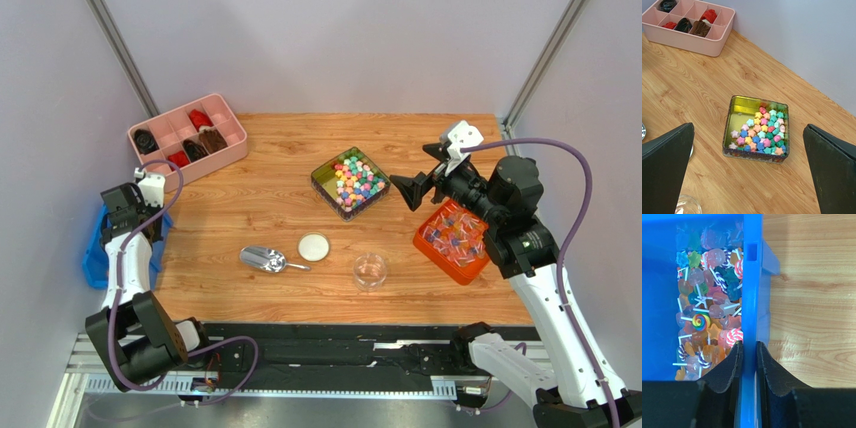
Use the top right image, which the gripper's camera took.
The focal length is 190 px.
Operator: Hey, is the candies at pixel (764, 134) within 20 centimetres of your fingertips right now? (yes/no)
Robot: No
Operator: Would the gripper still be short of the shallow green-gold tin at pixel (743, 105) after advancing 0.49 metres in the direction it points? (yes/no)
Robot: No
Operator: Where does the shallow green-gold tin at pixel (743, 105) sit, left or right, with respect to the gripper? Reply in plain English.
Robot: For alignment with the shallow green-gold tin at pixel (743, 105), the direction of travel is left.
